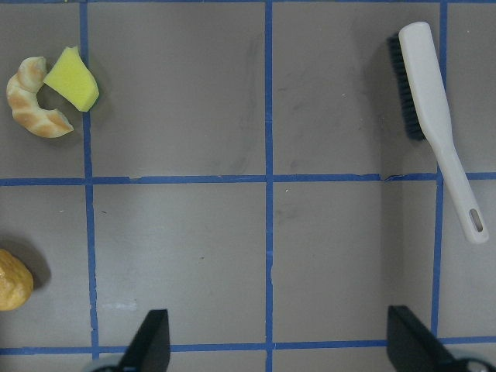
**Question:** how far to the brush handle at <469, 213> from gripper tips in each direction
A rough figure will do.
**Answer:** Right by 245 mm; up by 2 mm; forward by 261 mm.

